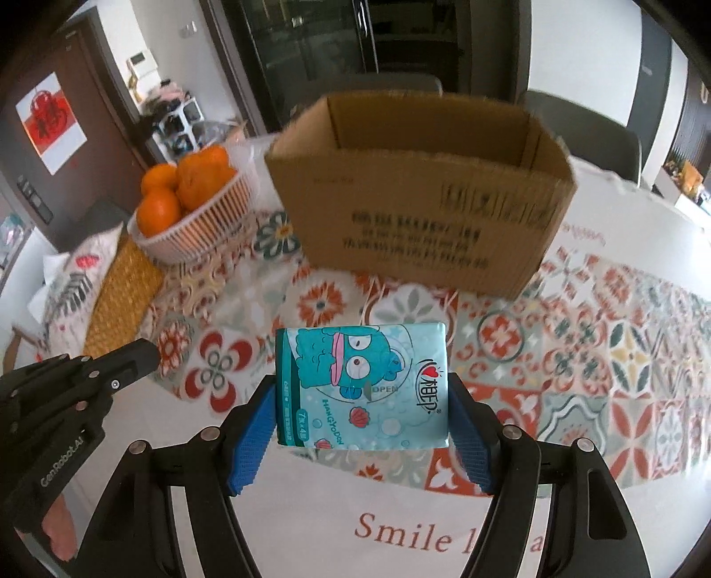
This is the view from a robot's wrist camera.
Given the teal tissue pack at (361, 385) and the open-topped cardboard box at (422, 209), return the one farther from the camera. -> open-topped cardboard box
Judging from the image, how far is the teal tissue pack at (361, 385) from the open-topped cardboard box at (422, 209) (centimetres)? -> 14.1
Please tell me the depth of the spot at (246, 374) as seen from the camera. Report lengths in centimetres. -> 25.6
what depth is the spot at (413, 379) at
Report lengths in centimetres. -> 9.8
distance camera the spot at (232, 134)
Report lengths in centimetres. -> 127.5
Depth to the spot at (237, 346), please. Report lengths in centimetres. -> 27.4
